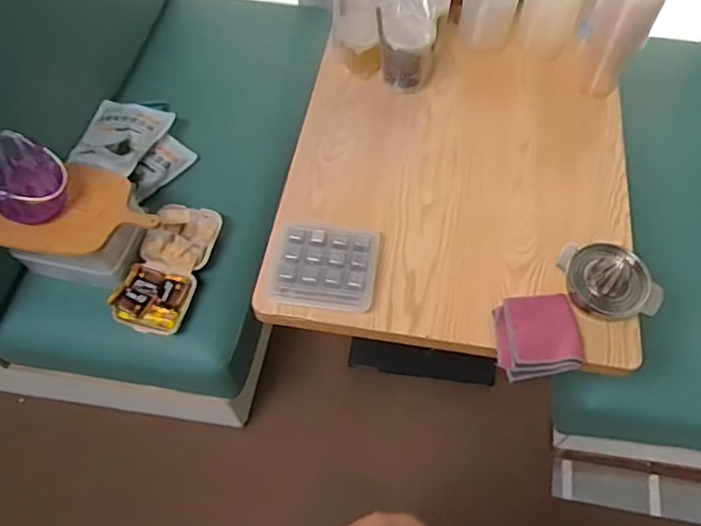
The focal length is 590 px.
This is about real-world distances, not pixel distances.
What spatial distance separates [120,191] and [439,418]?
37.25 inches

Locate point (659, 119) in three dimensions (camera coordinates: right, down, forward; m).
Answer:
(0.685, -0.317, 1.257)

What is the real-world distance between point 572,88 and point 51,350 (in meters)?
1.389

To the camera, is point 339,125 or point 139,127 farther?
point 139,127

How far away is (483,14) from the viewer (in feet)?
3.766

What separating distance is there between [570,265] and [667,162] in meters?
0.526

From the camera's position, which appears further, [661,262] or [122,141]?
[122,141]

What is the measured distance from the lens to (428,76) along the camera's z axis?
3.909 feet

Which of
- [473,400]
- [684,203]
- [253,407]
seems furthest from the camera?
[253,407]

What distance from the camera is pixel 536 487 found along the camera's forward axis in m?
1.441

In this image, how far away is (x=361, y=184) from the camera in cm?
107.5

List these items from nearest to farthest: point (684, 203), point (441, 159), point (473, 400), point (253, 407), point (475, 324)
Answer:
point (475, 324)
point (441, 159)
point (684, 203)
point (473, 400)
point (253, 407)

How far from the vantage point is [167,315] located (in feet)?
4.237

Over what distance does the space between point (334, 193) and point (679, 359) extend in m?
0.815

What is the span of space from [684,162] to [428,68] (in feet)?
1.930

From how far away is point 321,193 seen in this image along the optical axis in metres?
1.067

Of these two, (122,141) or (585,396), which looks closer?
(585,396)

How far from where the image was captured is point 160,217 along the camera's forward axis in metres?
1.344

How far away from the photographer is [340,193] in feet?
3.500

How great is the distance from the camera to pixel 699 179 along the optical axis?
46.96 inches

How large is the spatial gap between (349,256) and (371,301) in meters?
0.088

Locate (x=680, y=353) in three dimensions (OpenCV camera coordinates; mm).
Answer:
(704, 193, 1207)

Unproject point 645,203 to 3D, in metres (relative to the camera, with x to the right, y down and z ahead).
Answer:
(0.645, -0.130, 1.244)
